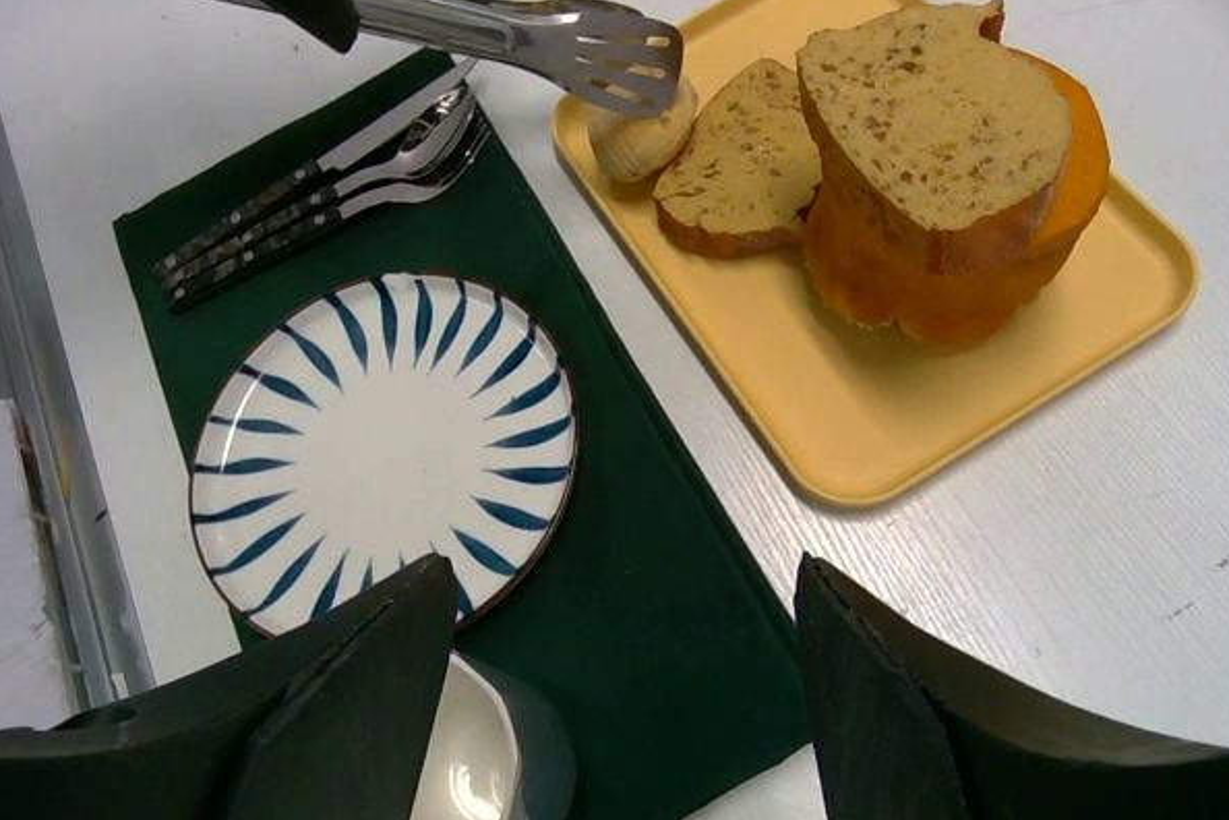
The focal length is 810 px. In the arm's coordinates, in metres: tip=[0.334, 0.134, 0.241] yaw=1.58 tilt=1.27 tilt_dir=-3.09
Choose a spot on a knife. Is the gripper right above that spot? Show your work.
Knife: at (390, 123)
Where the gripper would land: (709, 707)
Offset right in the picture ~ -0.186 m
Offset up in the picture ~ 0.339 m
Picture right, in the arm's axes = (cos(yaw), sin(yaw)) = (cos(1.58), sin(1.58)) = (-0.009, 1.000)
Picture up, in the arm's axes = (-sin(yaw), cos(yaw)) = (-1.000, -0.009)
Move = offset right * picture right + offset up * picture up = -0.186 * (-0.009, 1.000) + 0.339 * (-1.000, -0.009) = (-0.337, -0.189) m
Target = tip + move = (0.334, 0.134) + (-0.337, -0.189) = (-0.003, -0.055) m
Distance to move = sqrt((-0.337)**2 + (-0.189)**2) = 0.386 m
Lined up (within 0.02 m)? 0.386 >= 0.02, so no
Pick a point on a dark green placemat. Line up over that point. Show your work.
Dark green placemat: at (646, 624)
Where the gripper would land: (709, 707)
Offset right in the picture ~ -0.027 m
Offset up in the picture ~ 0.036 m
Picture right, in the arm's axes = (cos(yaw), sin(yaw)) = (cos(1.58), sin(1.58)) = (-0.009, 1.000)
Picture up, in the arm's axes = (-sin(yaw), cos(yaw)) = (-1.000, -0.009)
Move = offset right * picture right + offset up * picture up = -0.027 * (-0.009, 1.000) + 0.036 * (-1.000, -0.009) = (-0.036, -0.027) m
Target = tip + move = (0.334, 0.134) + (-0.036, -0.027) = (0.298, 0.107) m
Distance to move = sqrt((-0.036)**2 + (-0.027)**2) = 0.045 m
Lined up already (within 0.02 m)? 0.045 >= 0.02, so no
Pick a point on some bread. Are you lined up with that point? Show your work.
Bread: at (743, 179)
Where the gripper would land: (709, 707)
Offset right in the picture ~ 0.023 m
Offset up in the picture ~ 0.263 m
Picture right, in the arm's axes = (cos(yaw), sin(yaw)) = (cos(1.58), sin(1.58)) = (-0.009, 1.000)
Picture up, in the arm's axes = (-sin(yaw), cos(yaw)) = (-1.000, -0.009)
Move = offset right * picture right + offset up * picture up = 0.023 * (-0.009, 1.000) + 0.263 * (-1.000, -0.009) = (-0.263, 0.021) m
Target = tip + move = (0.334, 0.134) + (-0.263, 0.021) = (0.071, 0.155) m
Distance to move = sqrt((-0.263)**2 + 0.021**2) = 0.264 m
Lined up (within 0.02 m)? 0.264 >= 0.02, so no
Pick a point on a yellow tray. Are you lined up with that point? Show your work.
Yellow tray: at (861, 413)
Where the gripper would land: (709, 707)
Offset right in the picture ~ 0.075 m
Offset up in the picture ~ 0.138 m
Picture right, in the arm's axes = (cos(yaw), sin(yaw)) = (cos(1.58), sin(1.58)) = (-0.009, 1.000)
Picture up, in the arm's axes = (-sin(yaw), cos(yaw)) = (-1.000, -0.009)
Move = offset right * picture right + offset up * picture up = 0.075 * (-0.009, 1.000) + 0.138 * (-1.000, -0.009) = (-0.139, 0.074) m
Target = tip + move = (0.334, 0.134) + (-0.139, 0.074) = (0.195, 0.208) m
Distance to move = sqrt((-0.139)**2 + 0.074**2) = 0.157 m
Lined up (within 0.02 m)? 0.157 >= 0.02, so no
